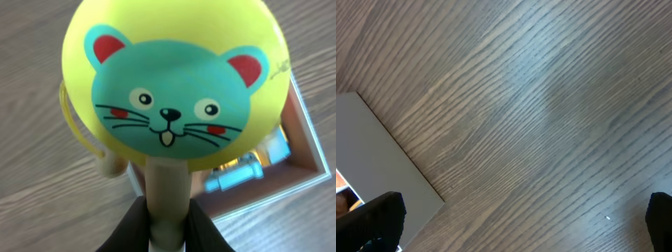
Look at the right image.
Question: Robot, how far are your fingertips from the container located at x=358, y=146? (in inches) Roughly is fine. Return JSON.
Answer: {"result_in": 10}

